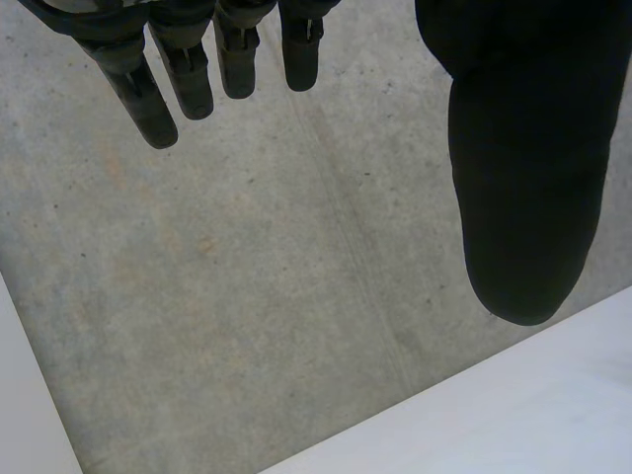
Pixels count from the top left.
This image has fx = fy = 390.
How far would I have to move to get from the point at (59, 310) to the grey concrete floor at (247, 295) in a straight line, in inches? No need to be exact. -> approximately 12 in
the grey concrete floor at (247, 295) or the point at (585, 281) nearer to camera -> the grey concrete floor at (247, 295)
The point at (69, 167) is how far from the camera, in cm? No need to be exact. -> approximately 65 cm
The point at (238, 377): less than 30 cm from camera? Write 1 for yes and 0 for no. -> 0
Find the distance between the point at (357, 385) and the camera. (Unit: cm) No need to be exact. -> approximately 72 cm
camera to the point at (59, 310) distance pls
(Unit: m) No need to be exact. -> approximately 0.64 m
